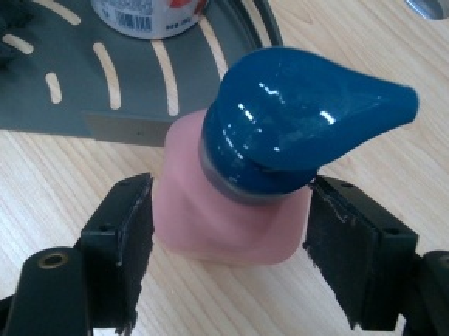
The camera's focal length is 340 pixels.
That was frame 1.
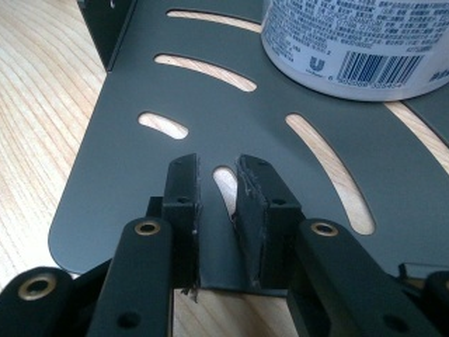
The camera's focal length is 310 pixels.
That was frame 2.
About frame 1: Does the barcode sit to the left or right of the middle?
left

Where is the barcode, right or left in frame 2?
right

